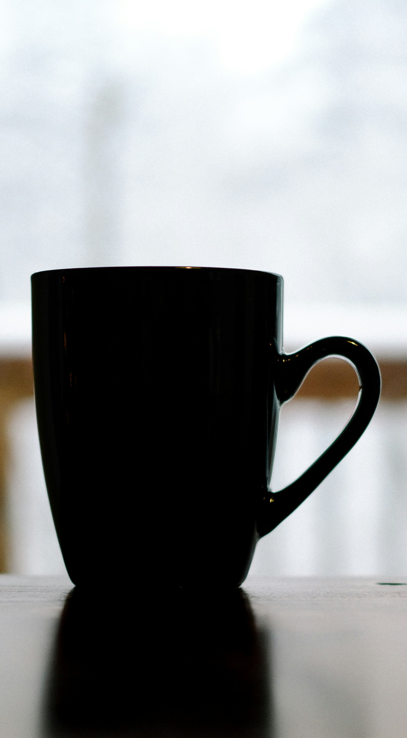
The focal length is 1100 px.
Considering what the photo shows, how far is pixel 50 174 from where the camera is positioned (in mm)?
2196

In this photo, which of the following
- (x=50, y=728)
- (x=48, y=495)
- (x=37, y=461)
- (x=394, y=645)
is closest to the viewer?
(x=50, y=728)

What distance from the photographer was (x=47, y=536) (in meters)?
2.03

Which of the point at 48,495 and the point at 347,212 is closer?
the point at 48,495

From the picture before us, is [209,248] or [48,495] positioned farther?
[209,248]

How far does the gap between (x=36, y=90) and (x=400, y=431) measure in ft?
3.19

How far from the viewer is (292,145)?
220 centimetres

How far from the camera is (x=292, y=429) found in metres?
2.04

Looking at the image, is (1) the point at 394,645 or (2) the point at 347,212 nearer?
(1) the point at 394,645

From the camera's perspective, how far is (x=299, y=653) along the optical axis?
29 cm

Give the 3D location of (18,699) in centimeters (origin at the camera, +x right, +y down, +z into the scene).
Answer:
(-4, 7, 22)

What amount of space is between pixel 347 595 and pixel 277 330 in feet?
0.35

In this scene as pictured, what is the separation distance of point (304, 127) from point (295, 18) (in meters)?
0.21

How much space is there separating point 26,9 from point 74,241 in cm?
46

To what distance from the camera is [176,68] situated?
2.21m

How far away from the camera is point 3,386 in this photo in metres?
1.87

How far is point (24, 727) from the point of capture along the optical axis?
20 cm

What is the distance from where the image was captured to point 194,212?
7.18 feet

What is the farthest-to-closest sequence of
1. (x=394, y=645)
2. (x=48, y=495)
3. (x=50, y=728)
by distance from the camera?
(x=48, y=495) → (x=394, y=645) → (x=50, y=728)

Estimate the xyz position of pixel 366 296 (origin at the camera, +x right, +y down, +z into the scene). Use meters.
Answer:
(0.32, -0.14, 2.17)

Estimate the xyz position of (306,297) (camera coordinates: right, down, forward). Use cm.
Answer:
(20, -14, 217)

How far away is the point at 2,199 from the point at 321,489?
84 cm

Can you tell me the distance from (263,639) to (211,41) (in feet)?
6.65
